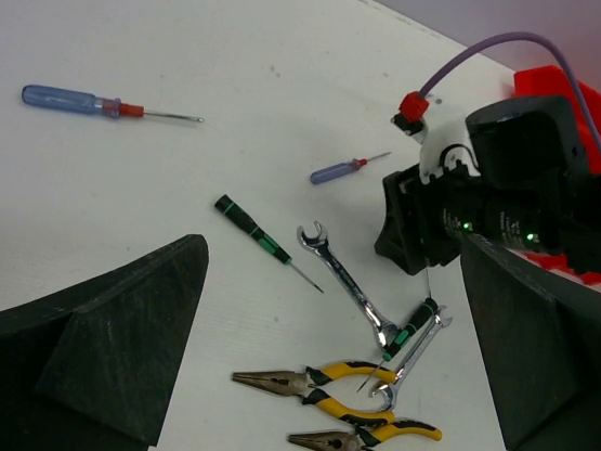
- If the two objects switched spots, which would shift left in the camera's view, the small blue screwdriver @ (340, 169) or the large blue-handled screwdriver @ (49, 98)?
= the small blue screwdriver
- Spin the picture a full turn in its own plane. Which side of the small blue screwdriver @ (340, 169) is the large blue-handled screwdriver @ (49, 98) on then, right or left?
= left
